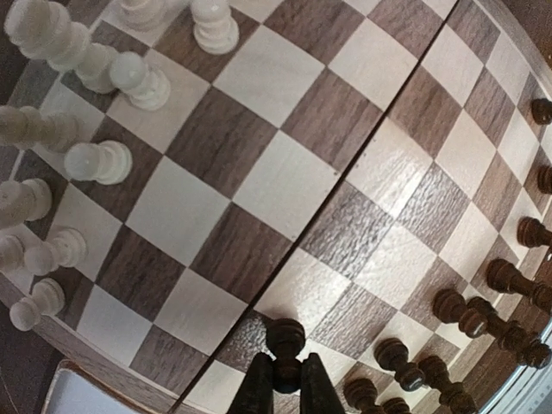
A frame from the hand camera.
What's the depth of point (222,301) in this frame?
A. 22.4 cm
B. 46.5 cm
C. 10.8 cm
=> C
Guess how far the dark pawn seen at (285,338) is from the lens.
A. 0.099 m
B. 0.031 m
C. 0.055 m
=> A
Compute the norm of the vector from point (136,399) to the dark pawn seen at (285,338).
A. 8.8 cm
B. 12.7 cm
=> A
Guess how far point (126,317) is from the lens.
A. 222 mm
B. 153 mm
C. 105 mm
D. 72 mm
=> C
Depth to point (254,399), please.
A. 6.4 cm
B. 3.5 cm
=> A
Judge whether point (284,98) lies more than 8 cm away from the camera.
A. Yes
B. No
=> A
